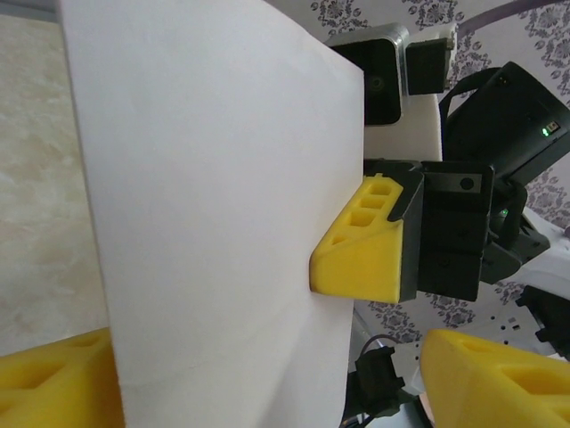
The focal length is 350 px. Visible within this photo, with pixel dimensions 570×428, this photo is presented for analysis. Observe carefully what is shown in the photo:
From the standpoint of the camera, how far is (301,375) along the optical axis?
4.98 inches

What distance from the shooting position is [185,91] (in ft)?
0.23

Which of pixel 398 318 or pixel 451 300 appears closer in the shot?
pixel 451 300

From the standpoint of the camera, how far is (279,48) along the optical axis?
9.6cm

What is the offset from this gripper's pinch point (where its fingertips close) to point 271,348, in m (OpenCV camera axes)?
(-0.003, 0.006, 0.013)

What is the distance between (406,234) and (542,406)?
83 millimetres

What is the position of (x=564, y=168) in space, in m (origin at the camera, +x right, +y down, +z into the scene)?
(0.539, -0.092, 0.655)

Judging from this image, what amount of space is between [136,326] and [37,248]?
0.35 meters

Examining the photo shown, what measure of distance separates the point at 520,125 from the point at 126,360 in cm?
23.8

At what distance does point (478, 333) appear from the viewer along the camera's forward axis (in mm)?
467

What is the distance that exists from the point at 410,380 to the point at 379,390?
0.05m

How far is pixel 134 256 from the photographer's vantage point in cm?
6.1

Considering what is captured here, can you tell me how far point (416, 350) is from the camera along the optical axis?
1.695 ft

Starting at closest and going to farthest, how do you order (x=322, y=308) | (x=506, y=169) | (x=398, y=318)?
(x=322, y=308) → (x=506, y=169) → (x=398, y=318)

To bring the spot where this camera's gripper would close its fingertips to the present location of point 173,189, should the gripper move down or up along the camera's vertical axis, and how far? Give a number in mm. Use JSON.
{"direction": "up", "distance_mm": 40}

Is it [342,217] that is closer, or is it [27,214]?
[342,217]

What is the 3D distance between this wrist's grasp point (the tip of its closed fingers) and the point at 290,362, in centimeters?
2.9

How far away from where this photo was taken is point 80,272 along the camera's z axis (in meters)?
0.36

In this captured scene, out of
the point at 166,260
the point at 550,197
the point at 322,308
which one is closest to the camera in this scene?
the point at 166,260

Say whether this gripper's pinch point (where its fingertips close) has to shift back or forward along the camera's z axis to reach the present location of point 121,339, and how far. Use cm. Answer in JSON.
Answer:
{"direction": "back", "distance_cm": 3.3}

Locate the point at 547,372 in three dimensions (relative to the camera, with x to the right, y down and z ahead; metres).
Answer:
(0.055, 0.032, 0.071)

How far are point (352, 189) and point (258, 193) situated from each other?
0.07 meters

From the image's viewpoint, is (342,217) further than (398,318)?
No

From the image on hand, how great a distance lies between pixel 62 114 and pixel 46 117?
25 mm

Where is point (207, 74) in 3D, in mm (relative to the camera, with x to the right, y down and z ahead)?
(-15, -30, 73)

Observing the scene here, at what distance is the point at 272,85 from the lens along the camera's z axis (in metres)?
0.10

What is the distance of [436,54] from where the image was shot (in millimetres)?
153
